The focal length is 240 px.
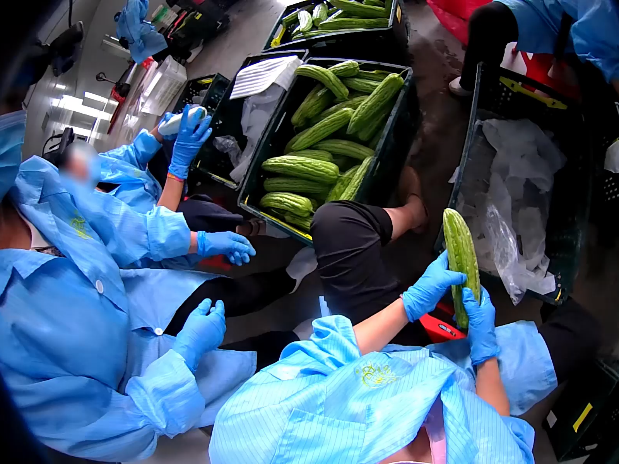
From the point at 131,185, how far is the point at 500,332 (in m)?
1.149

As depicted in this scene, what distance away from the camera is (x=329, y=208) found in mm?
458

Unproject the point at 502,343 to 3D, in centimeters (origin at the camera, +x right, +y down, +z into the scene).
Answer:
(39.9, 24.0, 34.0)

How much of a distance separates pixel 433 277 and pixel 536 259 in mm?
466

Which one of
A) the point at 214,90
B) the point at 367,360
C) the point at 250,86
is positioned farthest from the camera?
the point at 214,90

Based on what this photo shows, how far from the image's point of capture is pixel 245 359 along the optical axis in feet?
2.001

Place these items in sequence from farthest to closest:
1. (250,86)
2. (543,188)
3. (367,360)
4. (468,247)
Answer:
(250,86)
(543,188)
(468,247)
(367,360)

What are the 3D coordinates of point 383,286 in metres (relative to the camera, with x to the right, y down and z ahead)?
(0.142, 0.106, 0.440)

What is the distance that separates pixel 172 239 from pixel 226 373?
36.0cm

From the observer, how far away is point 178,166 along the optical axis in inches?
23.05

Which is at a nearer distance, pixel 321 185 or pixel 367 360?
pixel 367 360

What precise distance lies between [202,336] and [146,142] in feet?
2.592

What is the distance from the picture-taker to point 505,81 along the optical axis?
0.417 m

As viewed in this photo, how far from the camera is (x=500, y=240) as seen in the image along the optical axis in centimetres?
41.8

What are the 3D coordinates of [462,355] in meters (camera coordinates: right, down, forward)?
(0.318, 0.268, 0.381)

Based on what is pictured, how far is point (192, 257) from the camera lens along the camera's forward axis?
0.826 m

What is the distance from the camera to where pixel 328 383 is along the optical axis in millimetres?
230

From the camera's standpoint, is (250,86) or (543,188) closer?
(543,188)

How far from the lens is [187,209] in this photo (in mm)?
630

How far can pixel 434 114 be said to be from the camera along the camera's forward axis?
775 mm

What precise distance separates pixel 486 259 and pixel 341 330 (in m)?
0.503

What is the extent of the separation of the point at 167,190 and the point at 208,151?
20.81 inches

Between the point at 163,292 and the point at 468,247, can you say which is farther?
the point at 163,292
